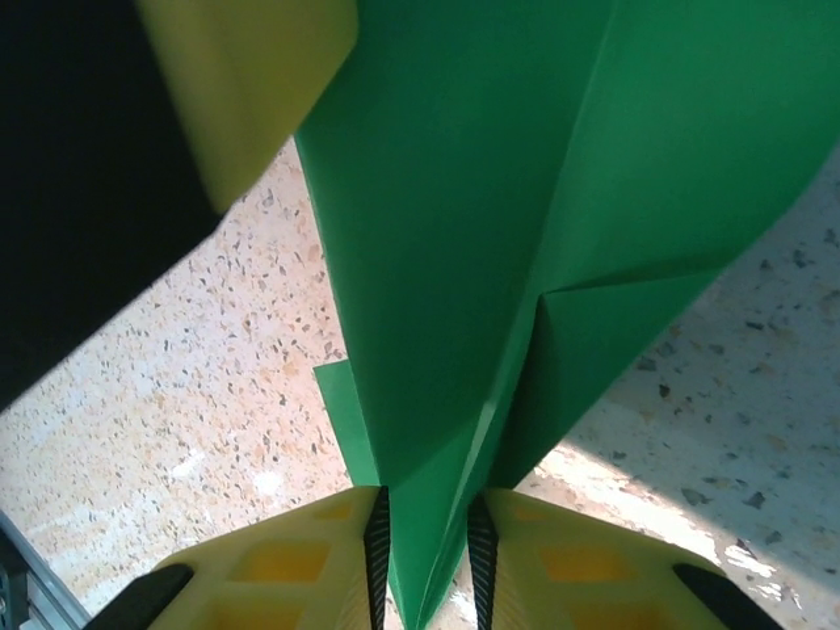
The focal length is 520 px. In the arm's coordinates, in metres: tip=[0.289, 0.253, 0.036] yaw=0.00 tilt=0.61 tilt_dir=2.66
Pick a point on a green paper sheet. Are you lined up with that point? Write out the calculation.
Green paper sheet: at (538, 171)
Going straight down, the gripper lands at: (473, 471)
Gap right in the picture ≈ 0.013 m
Gap up in the picture ≈ 0.059 m
Picture right, in the arm's axes = (cos(yaw), sin(yaw)) = (cos(0.00), sin(0.00)) = (1.000, 0.000)
Picture up, in the arm's axes = (-sin(yaw), cos(yaw)) = (0.000, 1.000)
Move = gap right × picture right + gap up × picture up = 0.013 × (1.000, 0.000) + 0.059 × (0.000, 1.000) = (0.013, 0.059) m
New position = tip + move = (0.289, 0.253) + (0.013, 0.059) = (0.302, 0.312) m
Length of the move = √(0.013² + 0.059²) = 0.060 m
Lined up (within 0.02 m)? 0.060 ≥ 0.02, so no
